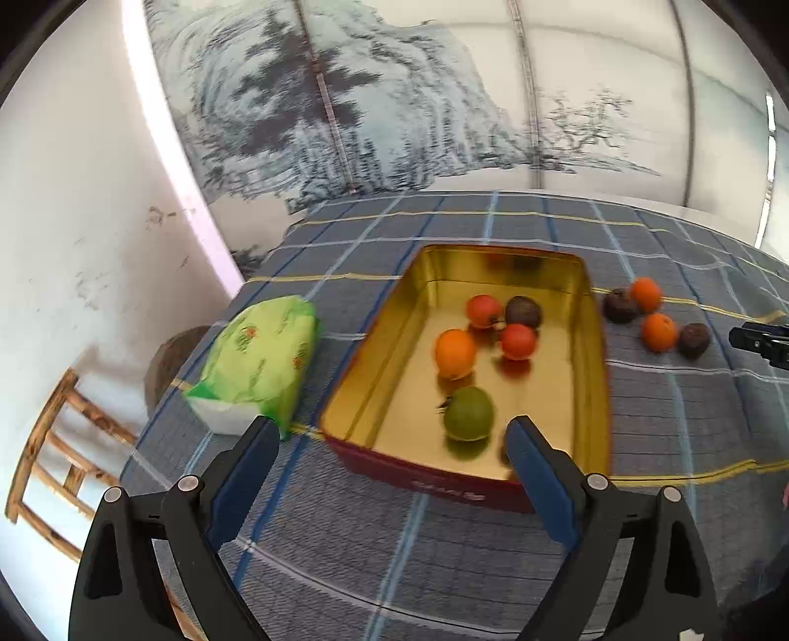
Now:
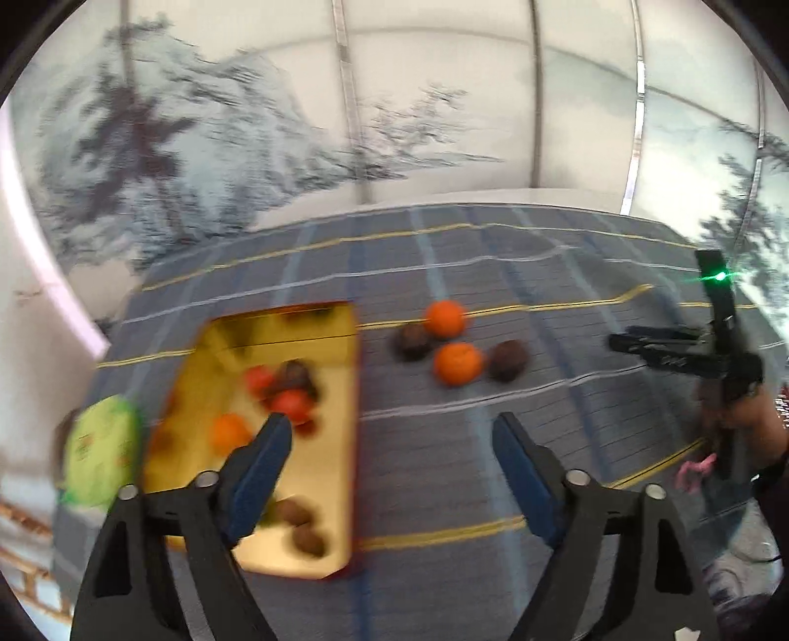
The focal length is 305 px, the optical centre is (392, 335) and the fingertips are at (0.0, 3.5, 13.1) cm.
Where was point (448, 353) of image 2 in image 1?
[655, 320]
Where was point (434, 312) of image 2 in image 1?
[640, 285]
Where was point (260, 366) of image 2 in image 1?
[487, 296]
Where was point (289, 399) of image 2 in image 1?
[520, 332]
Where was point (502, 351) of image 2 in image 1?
[692, 329]
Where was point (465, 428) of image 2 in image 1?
[665, 388]
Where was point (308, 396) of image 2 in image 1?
[534, 334]
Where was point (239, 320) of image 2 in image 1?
[459, 252]
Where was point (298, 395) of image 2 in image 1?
[526, 330]
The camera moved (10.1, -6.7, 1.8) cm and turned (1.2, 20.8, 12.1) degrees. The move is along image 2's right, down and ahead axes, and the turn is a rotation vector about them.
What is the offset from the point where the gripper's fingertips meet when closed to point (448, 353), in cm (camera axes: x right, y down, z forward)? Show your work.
In image 1: (655, 320)
Lens distortion: too large to triangulate
Depth by eye ≈ 25.7 cm
Right of the camera = (x - centre x) × depth / focal length = (448 - 392) × 25.7 / 305 = 4.7 cm
Down from the camera = (y - centre y) × depth / focal length = (353 - 335) × 25.7 / 305 = 1.5 cm
From the fingertips = (right, down, depth) - fingertips = (4.7, 1.5, 25.7) - (0.0, 3.5, 13.1) = (4.7, -2.0, 12.6) cm
Between the fingers? no
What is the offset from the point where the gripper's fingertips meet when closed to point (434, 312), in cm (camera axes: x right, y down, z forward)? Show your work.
In image 1: (640, 285)
Lens distortion: too large to triangulate
Depth by eye ≈ 29.2 cm
Right of the camera = (x - centre x) × depth / focal length = (434 - 392) × 29.2 / 305 = 4.0 cm
Down from the camera = (y - centre y) × depth / focal length = (312 - 335) × 29.2 / 305 = -2.2 cm
From the fingertips = (right, down, depth) - fingertips = (4.0, -2.2, 29.2) - (0.0, 3.5, 13.1) = (4.0, -5.7, 16.1) cm
Between the fingers? no
